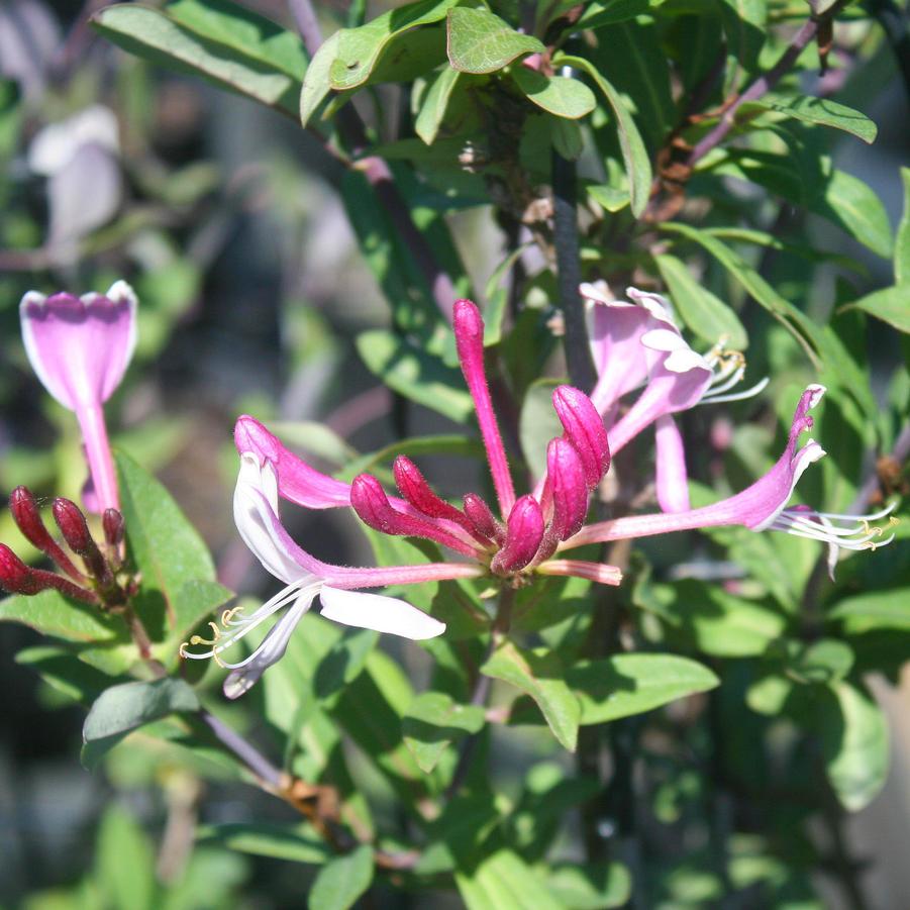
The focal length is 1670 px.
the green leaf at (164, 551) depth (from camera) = 12.7in
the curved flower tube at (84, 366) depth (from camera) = 12.5in
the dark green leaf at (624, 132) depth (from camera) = 11.1in
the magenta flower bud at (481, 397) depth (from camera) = 11.2in
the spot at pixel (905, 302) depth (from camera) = 12.4in
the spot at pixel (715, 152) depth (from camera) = 12.7in
